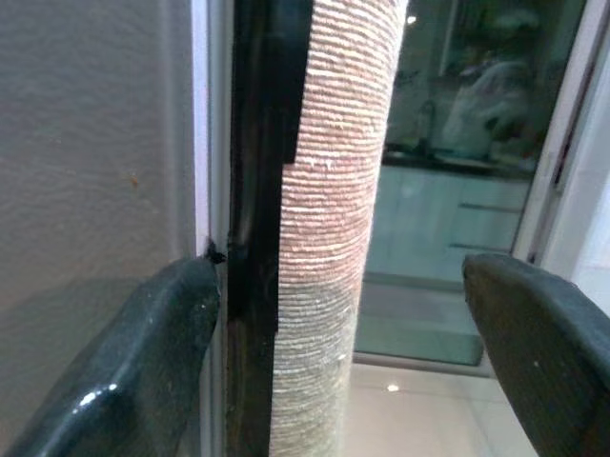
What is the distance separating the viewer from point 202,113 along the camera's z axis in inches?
3.22

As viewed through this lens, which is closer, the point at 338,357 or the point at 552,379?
the point at 552,379

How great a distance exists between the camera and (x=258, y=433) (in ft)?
0.354

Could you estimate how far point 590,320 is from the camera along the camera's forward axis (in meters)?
0.065

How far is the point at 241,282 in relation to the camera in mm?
92

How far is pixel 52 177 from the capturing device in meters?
0.090

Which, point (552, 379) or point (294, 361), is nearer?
point (552, 379)

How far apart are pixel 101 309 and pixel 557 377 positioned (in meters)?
0.104

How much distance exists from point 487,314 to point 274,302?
0.050m

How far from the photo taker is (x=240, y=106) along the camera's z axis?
7.9 cm

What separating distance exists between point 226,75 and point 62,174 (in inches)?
1.82

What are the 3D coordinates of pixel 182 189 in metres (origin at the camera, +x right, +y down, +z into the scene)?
(-0.030, -0.009, 0.093)

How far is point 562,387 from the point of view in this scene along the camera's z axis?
0.210ft

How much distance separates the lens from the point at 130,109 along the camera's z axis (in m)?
0.085

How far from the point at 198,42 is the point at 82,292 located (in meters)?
0.070

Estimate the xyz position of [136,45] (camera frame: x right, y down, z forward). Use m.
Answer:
(-0.036, -0.038, 0.081)

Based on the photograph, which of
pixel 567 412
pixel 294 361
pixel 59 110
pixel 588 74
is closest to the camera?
pixel 567 412

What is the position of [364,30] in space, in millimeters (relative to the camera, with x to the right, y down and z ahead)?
(13, -43, 83)

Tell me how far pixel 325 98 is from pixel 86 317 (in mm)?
84

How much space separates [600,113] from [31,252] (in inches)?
51.89

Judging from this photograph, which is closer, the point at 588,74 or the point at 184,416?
the point at 184,416

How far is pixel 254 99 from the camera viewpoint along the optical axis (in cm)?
7.8

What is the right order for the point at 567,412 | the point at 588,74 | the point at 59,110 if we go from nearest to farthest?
the point at 567,412, the point at 59,110, the point at 588,74
